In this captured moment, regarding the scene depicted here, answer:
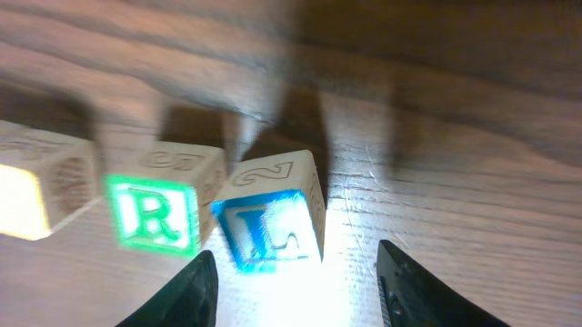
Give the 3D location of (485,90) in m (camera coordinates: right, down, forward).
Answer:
(0.064, -0.023, 0.094)

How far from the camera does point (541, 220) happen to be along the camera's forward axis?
10.9 centimetres

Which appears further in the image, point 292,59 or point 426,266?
point 426,266

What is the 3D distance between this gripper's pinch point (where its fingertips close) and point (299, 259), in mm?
5

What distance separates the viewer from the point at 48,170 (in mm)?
105

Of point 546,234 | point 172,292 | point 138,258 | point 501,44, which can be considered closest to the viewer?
point 172,292

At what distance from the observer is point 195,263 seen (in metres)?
0.082

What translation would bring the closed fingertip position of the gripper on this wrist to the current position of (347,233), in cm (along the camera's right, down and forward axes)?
(2.5, -0.4, 3.0)

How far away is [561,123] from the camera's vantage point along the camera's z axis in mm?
95

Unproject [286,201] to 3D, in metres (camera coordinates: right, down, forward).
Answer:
(0.000, 0.012, 0.087)

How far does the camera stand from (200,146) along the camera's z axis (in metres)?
0.116

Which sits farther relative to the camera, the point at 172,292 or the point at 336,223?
the point at 336,223

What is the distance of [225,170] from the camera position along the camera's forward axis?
11.9cm

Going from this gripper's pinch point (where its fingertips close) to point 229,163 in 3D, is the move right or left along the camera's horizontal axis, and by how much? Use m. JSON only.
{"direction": "left", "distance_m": 0.023}

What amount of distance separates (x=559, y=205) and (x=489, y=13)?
0.074 m

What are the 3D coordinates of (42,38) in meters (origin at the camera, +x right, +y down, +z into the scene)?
(-0.092, -0.046, 0.110)

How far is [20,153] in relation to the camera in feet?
0.353

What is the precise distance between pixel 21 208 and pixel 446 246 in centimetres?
16.2

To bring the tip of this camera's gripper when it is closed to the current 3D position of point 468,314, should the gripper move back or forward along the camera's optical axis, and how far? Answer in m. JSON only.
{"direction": "back", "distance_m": 0.040}

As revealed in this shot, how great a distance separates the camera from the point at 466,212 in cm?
11.2

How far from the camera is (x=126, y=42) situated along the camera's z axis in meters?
0.105

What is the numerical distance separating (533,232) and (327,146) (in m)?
0.085

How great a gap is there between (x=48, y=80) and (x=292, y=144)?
10.1 centimetres

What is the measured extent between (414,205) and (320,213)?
38 mm

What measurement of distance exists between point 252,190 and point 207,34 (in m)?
0.056

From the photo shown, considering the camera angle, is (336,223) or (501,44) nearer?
(501,44)

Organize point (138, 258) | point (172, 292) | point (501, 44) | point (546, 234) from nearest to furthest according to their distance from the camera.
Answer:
1. point (172, 292)
2. point (501, 44)
3. point (546, 234)
4. point (138, 258)
